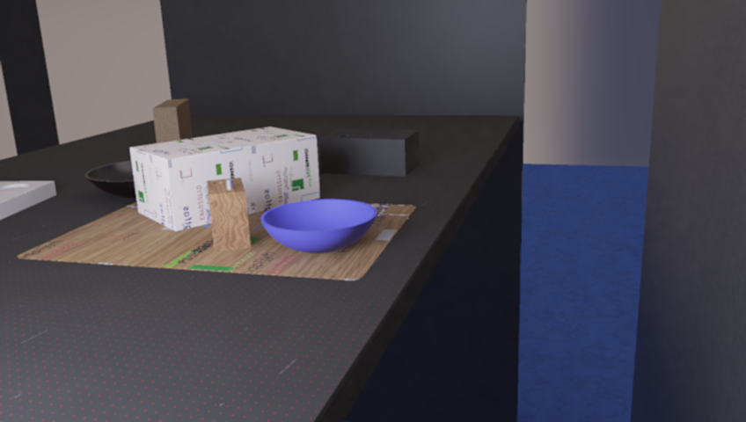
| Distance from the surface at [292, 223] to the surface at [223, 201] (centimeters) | 8.4 |
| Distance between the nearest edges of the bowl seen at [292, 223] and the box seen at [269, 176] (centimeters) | 10.1 |
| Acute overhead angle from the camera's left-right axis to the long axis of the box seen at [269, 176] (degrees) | 39 |
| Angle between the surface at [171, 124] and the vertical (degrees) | 0 |
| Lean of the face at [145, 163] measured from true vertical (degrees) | 0 |
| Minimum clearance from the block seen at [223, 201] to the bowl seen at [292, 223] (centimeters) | 1.4 |
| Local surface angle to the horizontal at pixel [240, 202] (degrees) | 90 |
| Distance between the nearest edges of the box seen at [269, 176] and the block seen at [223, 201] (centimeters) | 3.5 |
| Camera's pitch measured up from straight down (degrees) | 74 |
